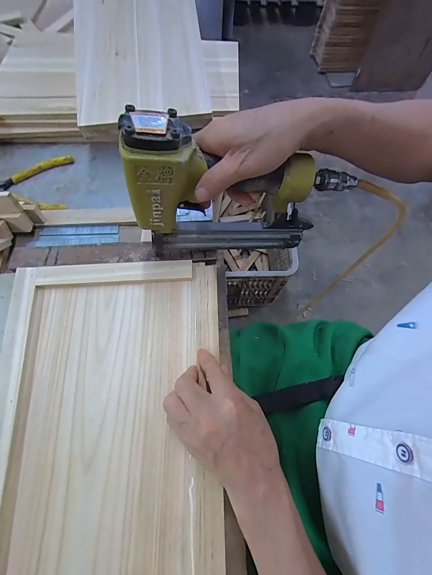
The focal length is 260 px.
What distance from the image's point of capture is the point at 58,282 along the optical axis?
13.53 inches

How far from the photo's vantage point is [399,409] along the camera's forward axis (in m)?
0.205

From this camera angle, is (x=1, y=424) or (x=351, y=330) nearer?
(x=1, y=424)

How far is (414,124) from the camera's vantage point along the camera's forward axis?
25.5cm

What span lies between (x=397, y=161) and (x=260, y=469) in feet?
1.100

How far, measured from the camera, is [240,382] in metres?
0.364

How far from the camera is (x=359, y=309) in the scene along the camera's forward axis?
1.073m

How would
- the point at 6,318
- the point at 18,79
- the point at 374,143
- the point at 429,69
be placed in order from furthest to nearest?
the point at 429,69
the point at 18,79
the point at 6,318
the point at 374,143

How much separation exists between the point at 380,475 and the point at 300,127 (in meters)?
0.286

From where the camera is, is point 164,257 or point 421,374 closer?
point 421,374

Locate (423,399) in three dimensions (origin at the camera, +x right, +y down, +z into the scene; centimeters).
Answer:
(15.3, 8.3, 19.5)

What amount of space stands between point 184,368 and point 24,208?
0.313 m

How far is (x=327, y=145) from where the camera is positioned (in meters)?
0.262

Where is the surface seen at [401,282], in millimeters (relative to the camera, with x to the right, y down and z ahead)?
(781, -22, 1113)

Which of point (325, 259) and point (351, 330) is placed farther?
point (325, 259)

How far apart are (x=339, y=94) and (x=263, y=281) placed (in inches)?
63.38

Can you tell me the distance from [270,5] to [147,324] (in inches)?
99.47

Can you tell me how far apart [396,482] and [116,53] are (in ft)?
2.184

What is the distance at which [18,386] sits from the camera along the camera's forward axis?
296mm

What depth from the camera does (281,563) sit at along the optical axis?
209 millimetres

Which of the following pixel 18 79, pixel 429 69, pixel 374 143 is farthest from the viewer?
pixel 429 69

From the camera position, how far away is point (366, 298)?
1.090 m

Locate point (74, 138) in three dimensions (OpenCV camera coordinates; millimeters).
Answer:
(-243, -256, 454)
